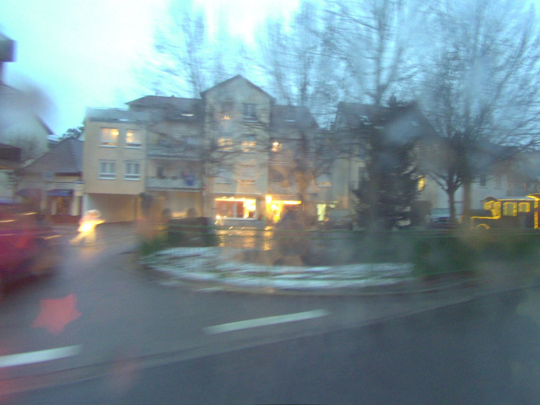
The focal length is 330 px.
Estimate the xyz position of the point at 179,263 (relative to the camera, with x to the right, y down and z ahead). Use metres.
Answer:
(-2.01, 1.31, 7.56)

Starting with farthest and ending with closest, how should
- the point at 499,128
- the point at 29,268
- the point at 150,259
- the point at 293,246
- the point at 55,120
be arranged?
1. the point at 55,120
2. the point at 499,128
3. the point at 293,246
4. the point at 150,259
5. the point at 29,268

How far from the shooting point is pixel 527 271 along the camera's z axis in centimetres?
722

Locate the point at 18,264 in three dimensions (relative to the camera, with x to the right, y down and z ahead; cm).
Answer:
(-402, 96, 563)

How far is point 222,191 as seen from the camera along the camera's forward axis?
29.8 meters

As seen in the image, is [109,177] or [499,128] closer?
[499,128]

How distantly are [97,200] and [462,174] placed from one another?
29802 millimetres

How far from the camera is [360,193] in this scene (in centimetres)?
1866

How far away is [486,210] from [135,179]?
26881 mm

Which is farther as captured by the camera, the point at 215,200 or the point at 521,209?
the point at 215,200

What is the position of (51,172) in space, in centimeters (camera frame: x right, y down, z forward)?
(-1813, -238, 2903)

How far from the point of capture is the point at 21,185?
31789 mm

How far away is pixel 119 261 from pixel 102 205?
86.1ft

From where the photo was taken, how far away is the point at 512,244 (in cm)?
769

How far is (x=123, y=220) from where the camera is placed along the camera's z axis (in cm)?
3480

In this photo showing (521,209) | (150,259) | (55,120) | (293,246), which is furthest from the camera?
(55,120)

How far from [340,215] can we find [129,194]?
24.5m

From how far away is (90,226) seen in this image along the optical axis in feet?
41.4

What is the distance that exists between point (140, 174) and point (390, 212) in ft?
72.1

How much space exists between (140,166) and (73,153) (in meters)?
5.38

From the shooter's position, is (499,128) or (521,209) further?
(521,209)

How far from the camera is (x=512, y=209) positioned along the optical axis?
16267 millimetres

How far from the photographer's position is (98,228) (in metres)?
12.7
